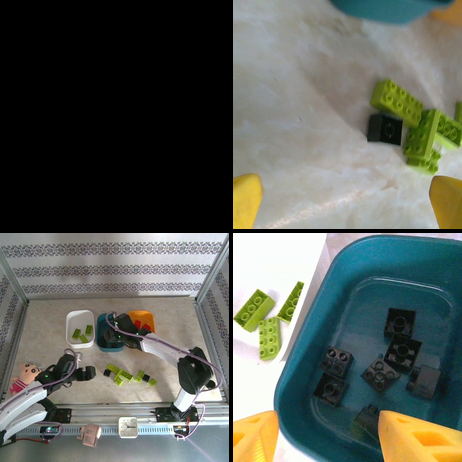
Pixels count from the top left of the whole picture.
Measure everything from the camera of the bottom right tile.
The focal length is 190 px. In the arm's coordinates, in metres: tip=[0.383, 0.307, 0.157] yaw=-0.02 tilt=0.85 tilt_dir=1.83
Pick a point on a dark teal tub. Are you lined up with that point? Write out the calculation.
Dark teal tub: at (294, 394)
Where the gripper would land, going straight down: (360, 420)
Gap right in the image ≈ -0.072 m
Gap up in the image ≈ 0.028 m
Image right, in the arm's axes = (cos(yaw), sin(yaw)) = (cos(-0.02), sin(-0.02)) = (1.000, -0.020)
Image up, in the arm's axes = (-sin(yaw), cos(yaw)) = (0.020, 1.000)
Move = gap right * image right + gap up * image up = -0.072 * (1.000, -0.020) + 0.028 * (0.020, 1.000) = (-0.071, 0.029) m
New position = tip + move = (0.383, 0.307) + (-0.071, 0.029) = (0.312, 0.336) m
Length of the move = sqrt((-0.071)^2 + 0.029^2) = 0.077 m
Lined up (within 0.02 m)? 0.077 >= 0.02, so no
